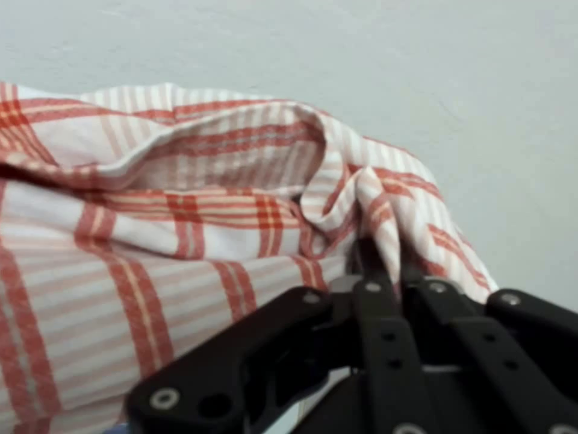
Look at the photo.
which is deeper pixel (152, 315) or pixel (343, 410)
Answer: pixel (152, 315)
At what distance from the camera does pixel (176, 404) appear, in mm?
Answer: 83mm
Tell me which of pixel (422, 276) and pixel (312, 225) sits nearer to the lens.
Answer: pixel (422, 276)
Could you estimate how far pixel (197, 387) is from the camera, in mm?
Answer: 87mm
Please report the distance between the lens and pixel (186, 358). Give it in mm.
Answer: 95mm
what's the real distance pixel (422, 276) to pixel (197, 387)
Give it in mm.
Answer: 83mm
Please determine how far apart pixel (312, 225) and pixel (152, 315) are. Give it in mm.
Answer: 68mm
